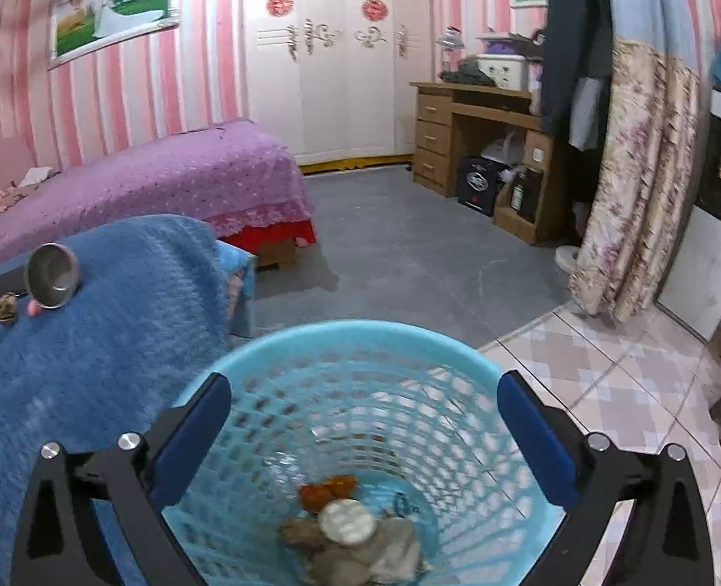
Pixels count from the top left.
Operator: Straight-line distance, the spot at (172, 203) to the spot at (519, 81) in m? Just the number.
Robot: 1.9
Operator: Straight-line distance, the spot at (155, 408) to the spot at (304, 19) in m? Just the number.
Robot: 2.6
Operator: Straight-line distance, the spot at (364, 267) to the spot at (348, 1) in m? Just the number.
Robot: 2.2
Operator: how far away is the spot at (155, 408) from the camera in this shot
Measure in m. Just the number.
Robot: 0.2
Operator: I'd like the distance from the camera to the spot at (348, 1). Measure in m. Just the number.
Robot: 1.7
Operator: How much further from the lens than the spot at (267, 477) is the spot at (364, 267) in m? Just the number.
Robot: 1.0
